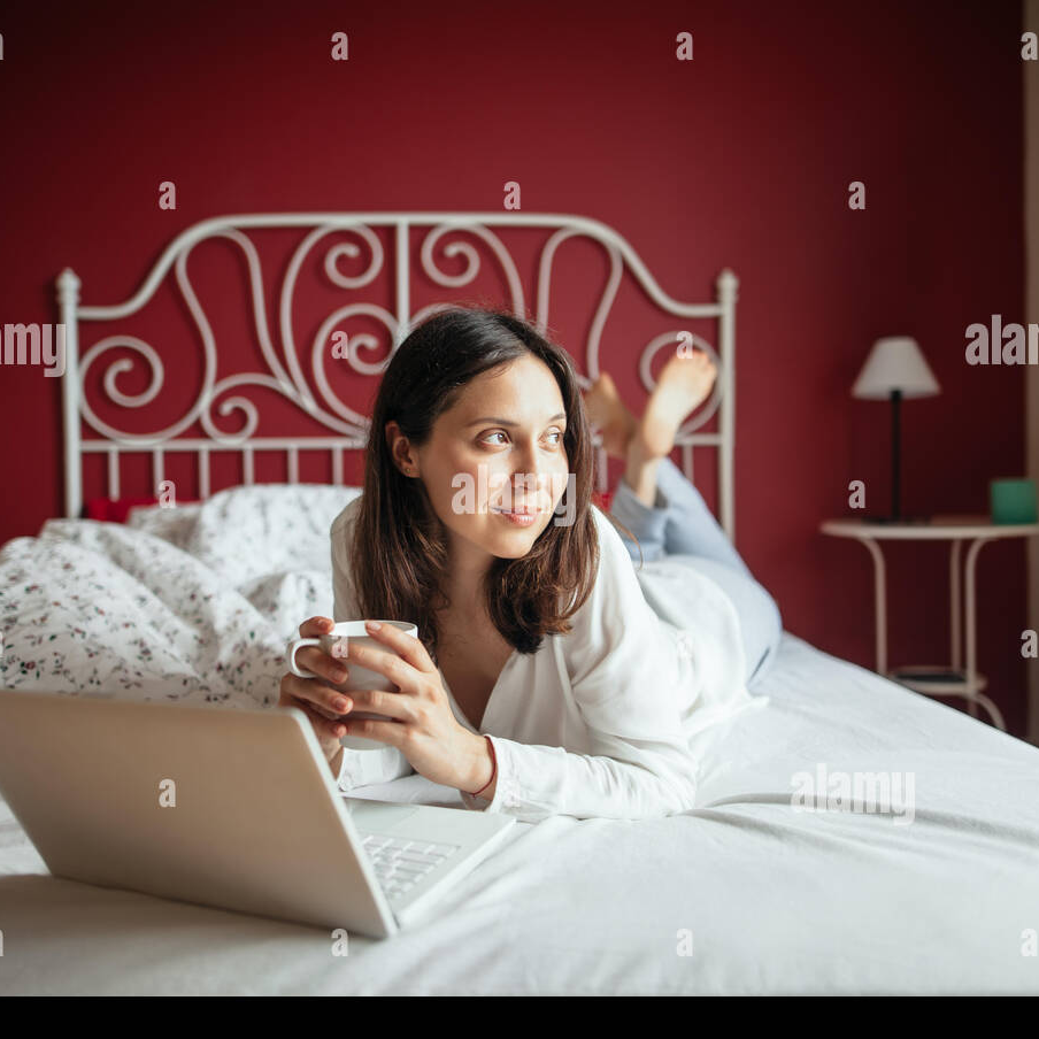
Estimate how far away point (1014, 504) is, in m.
2.318
